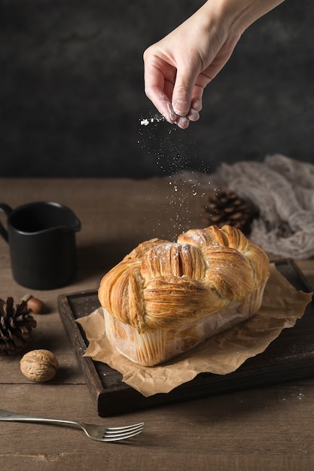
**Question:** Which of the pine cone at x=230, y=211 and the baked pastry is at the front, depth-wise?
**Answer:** baked pastry

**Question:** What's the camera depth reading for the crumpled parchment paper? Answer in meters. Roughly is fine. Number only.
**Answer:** 1.0

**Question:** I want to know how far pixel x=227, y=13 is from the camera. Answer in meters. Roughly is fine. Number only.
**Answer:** 1.1

